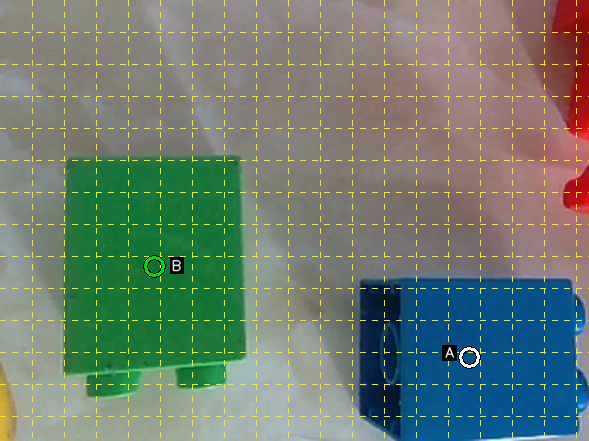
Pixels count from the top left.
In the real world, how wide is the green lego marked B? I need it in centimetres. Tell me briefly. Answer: I'd estimate 3.1 cm.
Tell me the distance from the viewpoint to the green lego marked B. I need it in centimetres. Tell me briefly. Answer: Approximately 13.1 cm.
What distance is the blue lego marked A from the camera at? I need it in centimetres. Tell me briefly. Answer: That's 14.4 cm.
